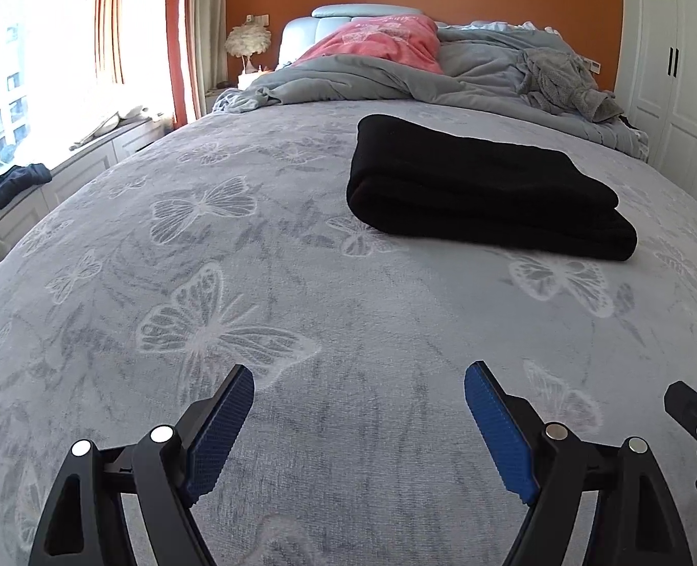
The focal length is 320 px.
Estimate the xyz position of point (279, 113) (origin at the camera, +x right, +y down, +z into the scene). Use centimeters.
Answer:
(-17.1, -41.3, 68.5)

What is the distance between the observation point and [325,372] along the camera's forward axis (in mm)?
158

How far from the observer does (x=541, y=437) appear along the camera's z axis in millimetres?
67

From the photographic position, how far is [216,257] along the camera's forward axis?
0.761 feet

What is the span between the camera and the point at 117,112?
1182mm

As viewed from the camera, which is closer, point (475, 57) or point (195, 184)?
point (195, 184)

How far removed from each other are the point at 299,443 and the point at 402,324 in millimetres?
90

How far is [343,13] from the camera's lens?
1294mm

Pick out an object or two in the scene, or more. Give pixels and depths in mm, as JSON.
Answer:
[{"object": "rumpled grey duvet", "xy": [410, 80], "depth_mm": 852}, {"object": "grey garment", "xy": [563, 80], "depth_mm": 851}, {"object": "black pants", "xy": [487, 188], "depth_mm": 235}, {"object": "grey butterfly-print bedspread", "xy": [206, 269], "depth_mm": 220}, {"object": "pink pillow", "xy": [385, 45], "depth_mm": 929}]

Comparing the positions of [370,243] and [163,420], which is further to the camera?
[370,243]

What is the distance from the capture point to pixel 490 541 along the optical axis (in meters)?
0.089

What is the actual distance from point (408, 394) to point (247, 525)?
9.9 cm

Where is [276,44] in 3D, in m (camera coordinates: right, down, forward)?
(-0.481, -1.534, 1.579)

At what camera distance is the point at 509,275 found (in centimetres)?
22.1

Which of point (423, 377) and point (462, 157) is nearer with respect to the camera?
point (423, 377)

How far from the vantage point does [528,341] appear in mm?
172

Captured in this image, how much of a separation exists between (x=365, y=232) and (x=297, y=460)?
0.186m

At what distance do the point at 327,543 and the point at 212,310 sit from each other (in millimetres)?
149
